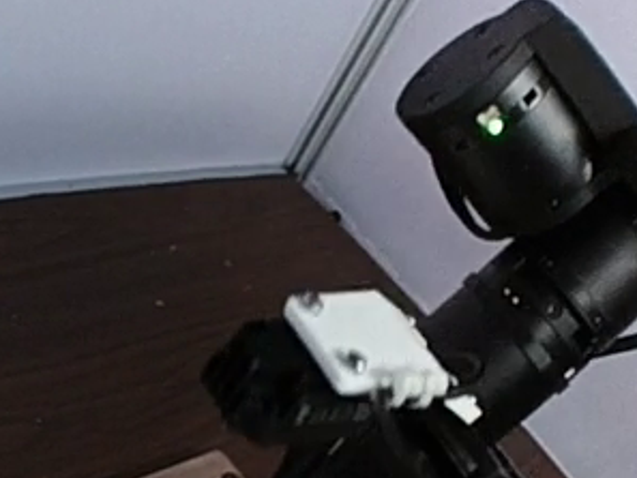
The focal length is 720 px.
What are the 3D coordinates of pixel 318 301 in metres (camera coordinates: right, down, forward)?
(0.000, 0.019, 0.225)

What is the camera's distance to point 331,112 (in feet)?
3.12

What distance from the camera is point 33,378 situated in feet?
1.61

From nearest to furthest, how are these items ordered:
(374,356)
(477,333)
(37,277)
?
(374,356)
(477,333)
(37,277)

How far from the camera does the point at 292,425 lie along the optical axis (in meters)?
0.19

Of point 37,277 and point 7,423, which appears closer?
point 7,423

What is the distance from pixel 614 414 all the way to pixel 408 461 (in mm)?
625

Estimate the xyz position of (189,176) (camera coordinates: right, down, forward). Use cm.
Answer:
(-14.6, -7.2, 81.9)

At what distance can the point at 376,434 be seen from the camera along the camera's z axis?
0.723 feet

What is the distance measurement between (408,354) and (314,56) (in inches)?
27.18

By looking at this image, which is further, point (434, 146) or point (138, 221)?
point (138, 221)

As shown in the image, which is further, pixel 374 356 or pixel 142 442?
pixel 142 442

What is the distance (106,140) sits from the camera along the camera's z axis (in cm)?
71.9

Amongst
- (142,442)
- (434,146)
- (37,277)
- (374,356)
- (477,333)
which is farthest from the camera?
(37,277)

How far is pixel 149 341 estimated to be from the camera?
1.902 feet

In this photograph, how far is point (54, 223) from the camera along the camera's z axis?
2.086 feet

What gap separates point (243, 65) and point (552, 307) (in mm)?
599

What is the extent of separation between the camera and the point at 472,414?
0.836ft

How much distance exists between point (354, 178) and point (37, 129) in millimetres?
443

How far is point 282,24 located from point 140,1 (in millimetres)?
198

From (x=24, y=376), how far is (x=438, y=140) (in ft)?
1.25

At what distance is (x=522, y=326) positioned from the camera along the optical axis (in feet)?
0.84

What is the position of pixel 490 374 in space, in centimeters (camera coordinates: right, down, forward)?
(6.4, 4.8, 25.7)
